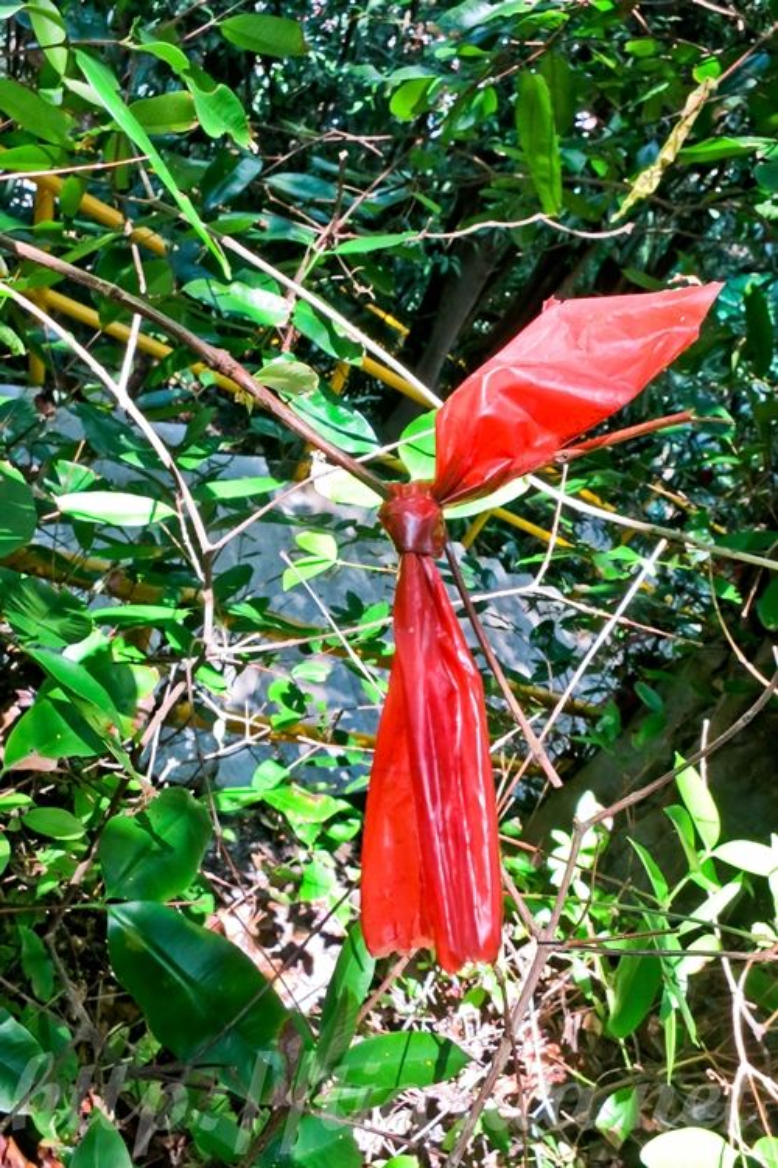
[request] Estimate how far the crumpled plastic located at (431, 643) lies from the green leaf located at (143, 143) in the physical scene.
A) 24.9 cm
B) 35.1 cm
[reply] A
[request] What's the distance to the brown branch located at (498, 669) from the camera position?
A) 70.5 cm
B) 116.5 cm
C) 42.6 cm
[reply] A
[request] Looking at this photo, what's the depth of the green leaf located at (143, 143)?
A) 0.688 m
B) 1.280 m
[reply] A
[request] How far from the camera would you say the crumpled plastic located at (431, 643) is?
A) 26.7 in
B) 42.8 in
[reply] A
